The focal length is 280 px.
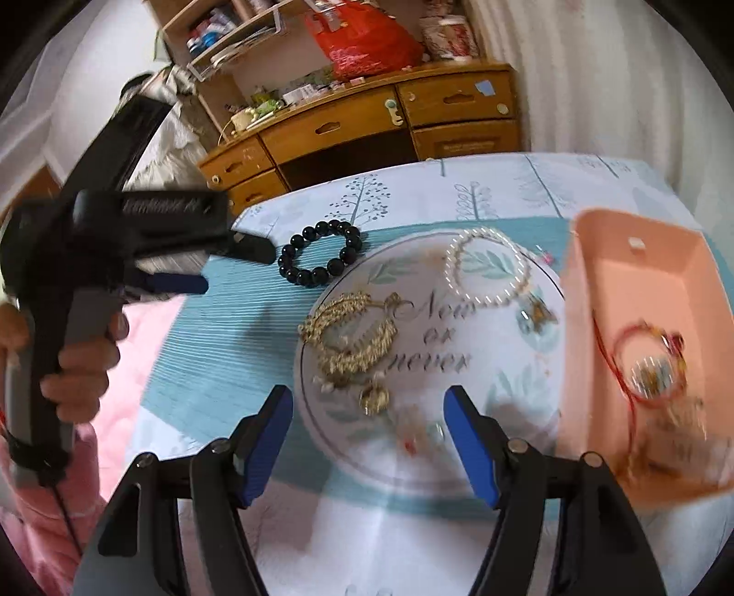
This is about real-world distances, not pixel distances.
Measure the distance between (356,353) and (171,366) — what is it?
0.240 metres

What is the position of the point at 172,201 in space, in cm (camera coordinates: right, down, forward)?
(-8.6, -5.0, 9.4)

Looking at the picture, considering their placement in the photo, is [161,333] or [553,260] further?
[161,333]

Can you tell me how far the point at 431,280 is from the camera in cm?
21.1

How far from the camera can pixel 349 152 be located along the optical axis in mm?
835

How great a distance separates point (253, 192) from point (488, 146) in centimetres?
89.9

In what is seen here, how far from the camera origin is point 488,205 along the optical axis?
240 mm

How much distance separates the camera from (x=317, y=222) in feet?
1.048

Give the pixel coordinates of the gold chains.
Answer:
(353, 339)

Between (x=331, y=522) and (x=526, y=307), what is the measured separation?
186mm

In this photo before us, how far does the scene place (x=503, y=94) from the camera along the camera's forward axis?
555mm

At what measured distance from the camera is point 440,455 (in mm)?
138

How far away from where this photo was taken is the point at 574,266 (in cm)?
13.1

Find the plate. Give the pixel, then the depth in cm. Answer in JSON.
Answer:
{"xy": [349, 463], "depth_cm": 15.2}

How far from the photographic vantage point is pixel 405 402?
0.164 m

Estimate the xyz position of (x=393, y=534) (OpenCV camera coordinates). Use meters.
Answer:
(0.014, 0.120, 0.119)

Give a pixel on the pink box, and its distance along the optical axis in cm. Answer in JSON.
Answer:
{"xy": [578, 321], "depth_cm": 11.8}

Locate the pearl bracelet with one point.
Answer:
(486, 265)

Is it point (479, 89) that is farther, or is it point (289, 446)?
point (479, 89)

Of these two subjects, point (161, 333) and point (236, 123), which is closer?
point (161, 333)

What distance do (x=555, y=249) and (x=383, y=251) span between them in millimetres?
152

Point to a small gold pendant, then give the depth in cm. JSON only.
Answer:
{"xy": [374, 399], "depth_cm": 17.1}

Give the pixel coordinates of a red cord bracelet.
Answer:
[647, 367]
